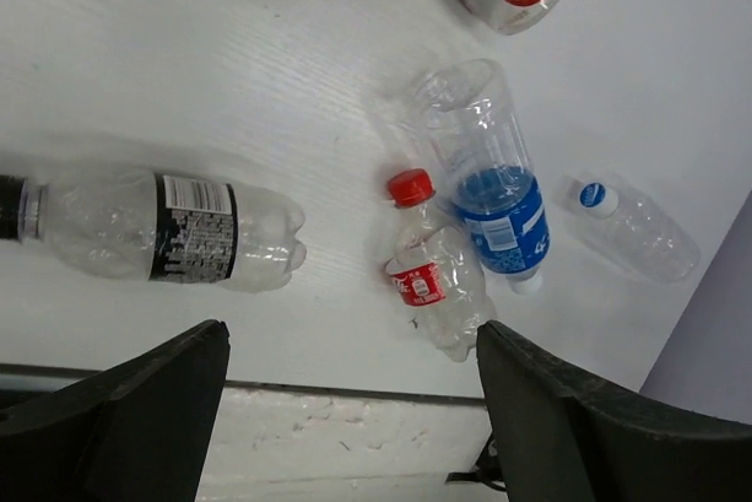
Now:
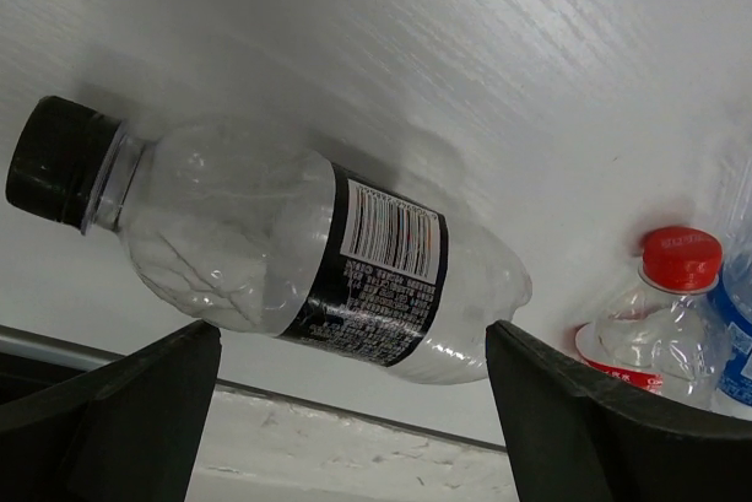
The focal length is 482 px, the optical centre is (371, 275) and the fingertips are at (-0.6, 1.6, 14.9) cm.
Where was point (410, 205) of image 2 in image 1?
[205, 181]
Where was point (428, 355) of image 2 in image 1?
[245, 262]
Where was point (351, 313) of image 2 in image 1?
[186, 240]
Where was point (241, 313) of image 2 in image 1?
[124, 258]
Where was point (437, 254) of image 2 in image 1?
[228, 200]
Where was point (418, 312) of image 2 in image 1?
[227, 230]
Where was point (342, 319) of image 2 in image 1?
[183, 244]
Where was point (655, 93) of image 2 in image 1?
[335, 97]
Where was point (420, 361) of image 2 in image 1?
[242, 268]
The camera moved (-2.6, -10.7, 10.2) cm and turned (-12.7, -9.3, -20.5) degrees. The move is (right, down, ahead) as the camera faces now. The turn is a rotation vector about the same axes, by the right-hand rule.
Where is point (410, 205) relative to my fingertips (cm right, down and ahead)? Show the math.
Same point in image 1: (205, 181)
Lens distortion: small
Without the rotation = (205, 181) rotated by (12.7, 9.3, 20.5) degrees = (342, 29)
Parallax in y = 29 - 205 = -176 px
Pixels from centre = 29 - 275 = -246 px
Depth = (focal length × move down - pixels from centre × move ahead) / parallax = (482 × (-10.7) - (-246) × 10.2) / (-176) = (-5157.4 - (-2509.2)) / (-176) = -2648.2 / (-176) = 15.0 cm
Right of the camera = (x - centre x) × depth / focal length = (410 - 371) × 15.0 / 482 = 1.2 cm
Down from the camera = (y - centre y) × depth / focal length = (205 - 275) × 15.0 / 482 = -2.2 cm
From the fingertips = (right, down, depth) - fingertips = (1.2, -2.2, 15.0) - (-0.6, 1.6, 14.9) = (1.8, -3.8, 0.1) cm
Would the fingertips close on that exact spot? no
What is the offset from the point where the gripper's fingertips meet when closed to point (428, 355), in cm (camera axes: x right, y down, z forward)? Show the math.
Same point in image 1: (245, 262)
Lens distortion: small
Without the rotation = (245, 262) rotated by (12.7, 9.3, 20.5) degrees = (353, 126)
Parallax in y = 126 - 355 = -229 px
Pixels from centre = 126 - 275 = -149 px
Depth = (focal length × move down - pixels from centre × move ahead) / parallax = (482 × (-10.7) - (-149) × 10.2) / (-229) = (-5157.4 - (-1519.8)) / (-229) = -3637.6 / (-229) = 15.9 cm
Right of the camera = (x - centre x) × depth / focal length = (428 - 371) × 15.9 / 482 = 1.9 cm
Down from the camera = (y - centre y) × depth / focal length = (355 - 275) × 15.9 / 482 = 2.6 cm
From the fingertips = (right, down, depth) - fingertips = (1.9, 2.6, 15.9) - (-0.6, 1.6, 14.9) = (2.5, 1.0, 1.0) cm
Would the fingertips close on that exact spot? maybe
